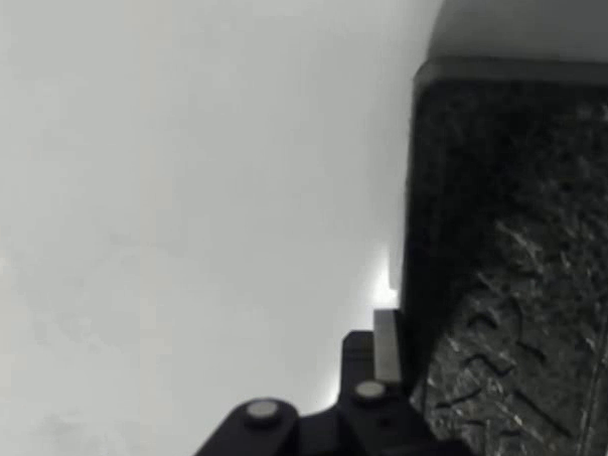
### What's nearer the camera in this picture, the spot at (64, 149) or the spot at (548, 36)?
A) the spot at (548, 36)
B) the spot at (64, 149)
A)

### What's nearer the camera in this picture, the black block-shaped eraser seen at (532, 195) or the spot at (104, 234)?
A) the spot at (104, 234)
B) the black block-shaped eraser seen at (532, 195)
B)

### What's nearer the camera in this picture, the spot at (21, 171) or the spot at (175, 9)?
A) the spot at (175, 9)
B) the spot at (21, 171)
A)

